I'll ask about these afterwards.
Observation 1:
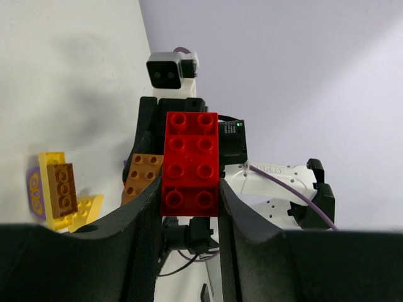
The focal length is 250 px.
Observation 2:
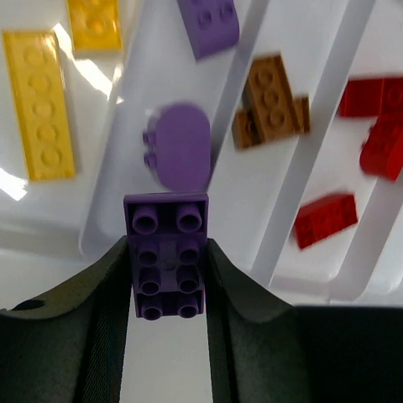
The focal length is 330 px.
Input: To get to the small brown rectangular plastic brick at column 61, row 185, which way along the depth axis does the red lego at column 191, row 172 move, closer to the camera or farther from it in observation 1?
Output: farther
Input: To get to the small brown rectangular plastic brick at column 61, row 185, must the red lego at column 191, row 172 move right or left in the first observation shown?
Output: left
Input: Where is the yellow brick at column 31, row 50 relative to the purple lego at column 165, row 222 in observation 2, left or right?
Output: left
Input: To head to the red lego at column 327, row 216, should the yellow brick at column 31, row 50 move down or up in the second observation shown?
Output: down
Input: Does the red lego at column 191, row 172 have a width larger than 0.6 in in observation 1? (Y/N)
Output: Y
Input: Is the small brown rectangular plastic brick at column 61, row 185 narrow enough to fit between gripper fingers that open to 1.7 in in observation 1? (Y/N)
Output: Y
